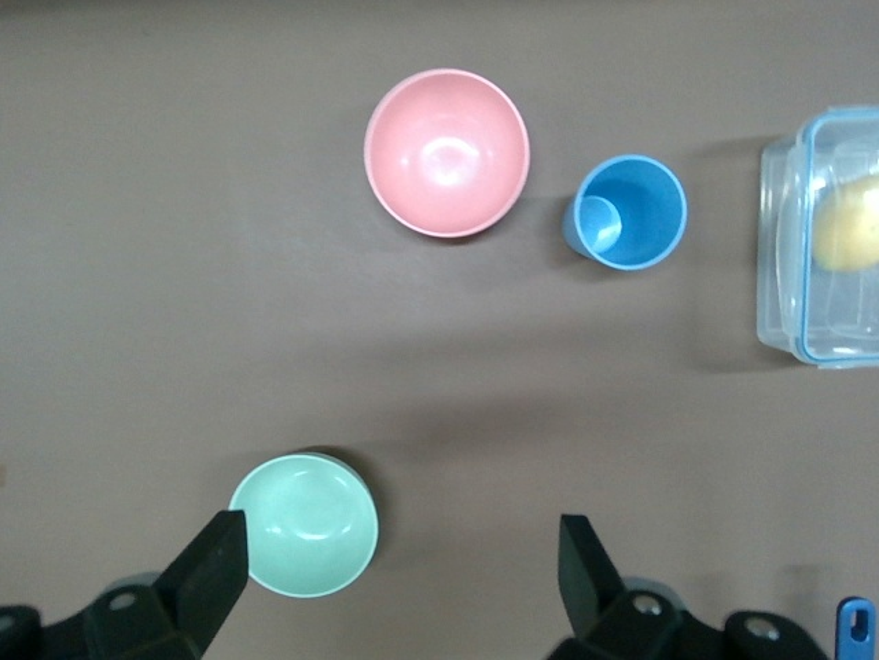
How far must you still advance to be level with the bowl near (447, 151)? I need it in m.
Around 0.342 m forward.
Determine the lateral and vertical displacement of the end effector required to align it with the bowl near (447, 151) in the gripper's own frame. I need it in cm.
Move 1.8 cm right and 18.5 cm up.
